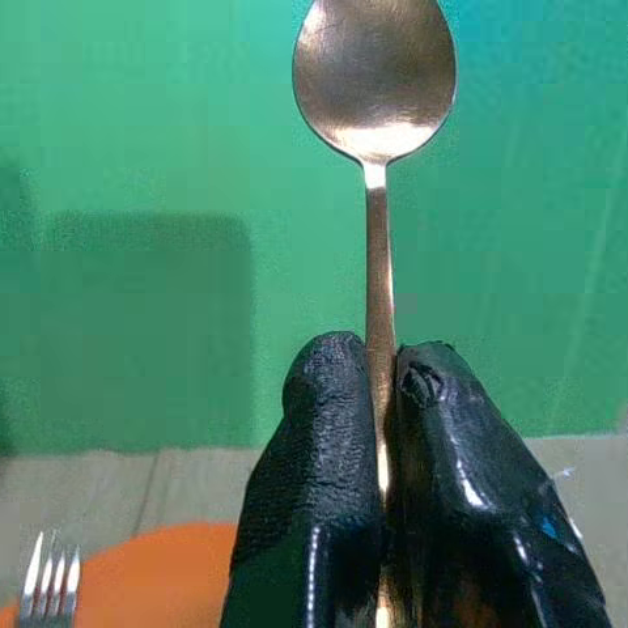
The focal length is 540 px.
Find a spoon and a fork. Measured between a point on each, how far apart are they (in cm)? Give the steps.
Spoon: at (373, 59), depth ≈ 12.5 cm
Fork: at (50, 585), depth ≈ 26.3 cm
Difference across the image ≈ 24.6 cm
Depth difference = 26.3 - 12.5 = 13.8 cm
Distance = √(difference across the image² + depth difference²) = √(24.6² + 13.8²) = 28.2 cm
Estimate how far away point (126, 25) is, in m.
0.294
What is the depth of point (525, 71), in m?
0.335
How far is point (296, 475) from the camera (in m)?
0.062
